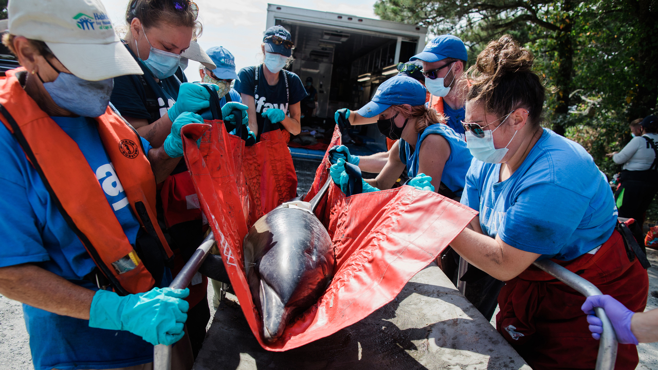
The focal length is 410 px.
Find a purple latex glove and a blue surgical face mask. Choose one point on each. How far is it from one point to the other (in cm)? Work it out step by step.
Purple latex glove: at (614, 316), depth ≈ 83.8 cm
Blue surgical face mask: at (79, 93), depth ≈ 84.6 cm
Offset across the image ≈ 117.5 cm
Depth offset = 84.6 − 83.8 = 0.8 cm
Straight-line distance = √(offset across the image² + depth offset²) = √(117.5² + 0.8²) = 117.5 cm
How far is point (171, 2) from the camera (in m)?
1.187
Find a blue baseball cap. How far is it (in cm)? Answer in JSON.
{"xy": [395, 95], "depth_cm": 155.0}
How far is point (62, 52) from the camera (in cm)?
80.1
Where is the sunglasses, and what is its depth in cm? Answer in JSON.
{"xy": [480, 128], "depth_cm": 108.8}
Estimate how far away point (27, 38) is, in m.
0.776
